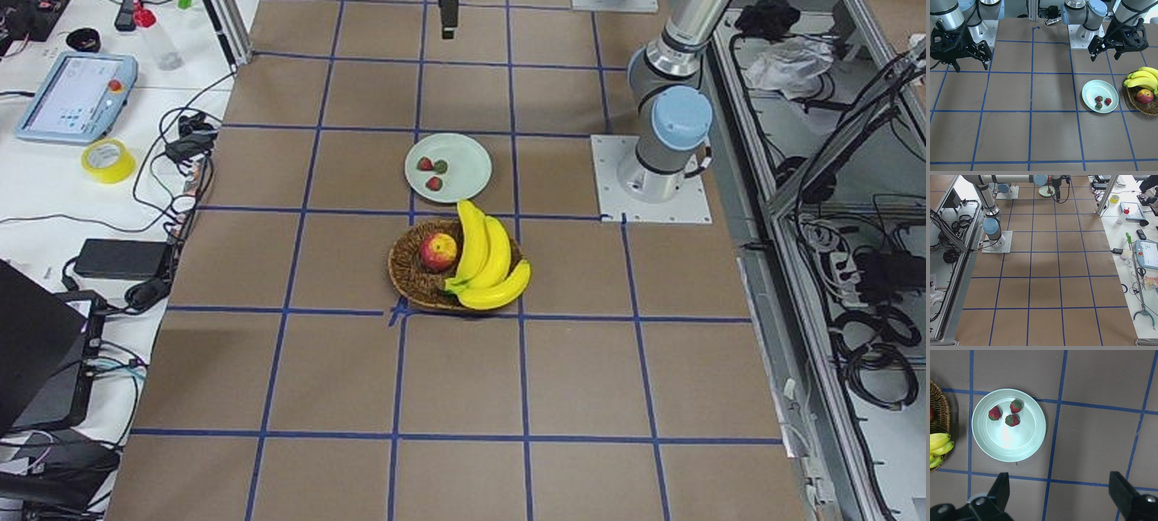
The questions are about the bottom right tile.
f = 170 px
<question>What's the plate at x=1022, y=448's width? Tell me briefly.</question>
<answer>19.8 centimetres, roughly.</answer>
